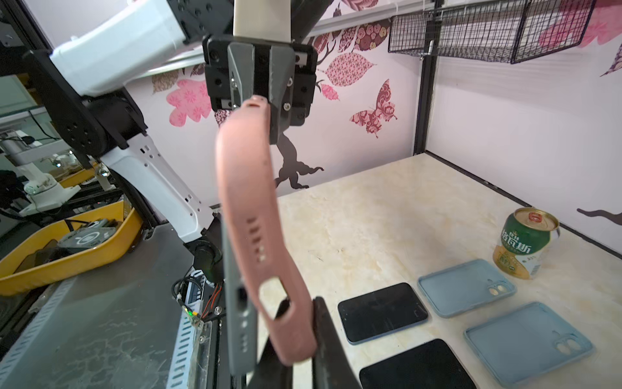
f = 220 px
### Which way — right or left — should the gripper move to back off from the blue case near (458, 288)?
Left.

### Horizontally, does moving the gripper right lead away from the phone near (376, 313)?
No.

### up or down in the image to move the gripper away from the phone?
Up.

